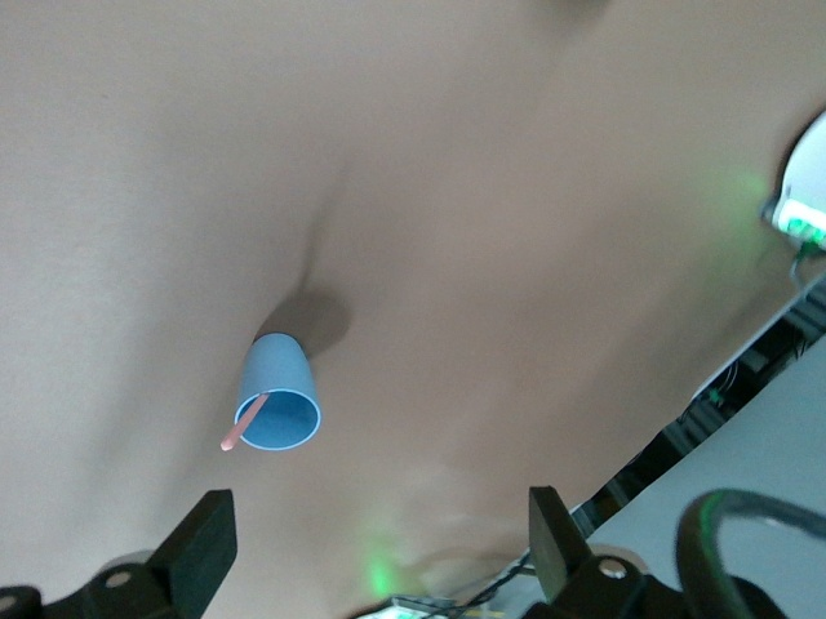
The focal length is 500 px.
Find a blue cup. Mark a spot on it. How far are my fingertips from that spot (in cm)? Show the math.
Where the fingertips would meet: pixel (383, 493), depth ≈ 16.4 cm
Blue cup: pixel (276, 366), depth ≈ 46.5 cm
Ahead = object depth - fingertip depth = 46.5 - 16.4 = 30.1 cm
Right of the fingertips ≈ -11.9 cm
Down from the fingertips ≈ -0.8 cm
Total distance = sqrt(ahead^2 + right^2 + down^2) = sqrt(30.1^2 + (-11.9)^2 + (-0.8)^2) = 32.4 cm
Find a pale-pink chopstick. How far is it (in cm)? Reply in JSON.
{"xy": [239, 428], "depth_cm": 39.8}
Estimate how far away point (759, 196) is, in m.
0.59
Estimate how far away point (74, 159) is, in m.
0.39
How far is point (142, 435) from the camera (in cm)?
54.9
